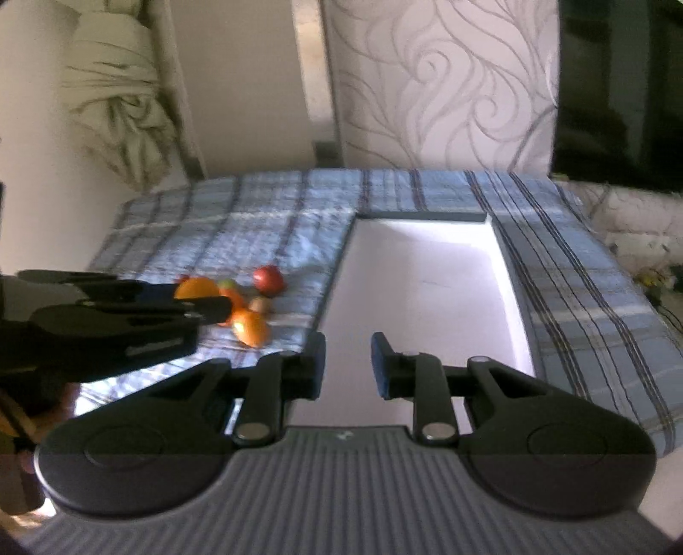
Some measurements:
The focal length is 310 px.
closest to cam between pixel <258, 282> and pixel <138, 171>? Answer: pixel <258, 282>
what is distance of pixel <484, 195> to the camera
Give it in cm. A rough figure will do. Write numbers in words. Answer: forty-eight centimetres
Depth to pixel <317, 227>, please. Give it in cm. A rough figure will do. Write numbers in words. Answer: forty-five centimetres
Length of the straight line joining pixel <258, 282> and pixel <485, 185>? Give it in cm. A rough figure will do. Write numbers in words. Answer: forty centimetres
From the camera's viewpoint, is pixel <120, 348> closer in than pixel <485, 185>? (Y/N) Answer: Y
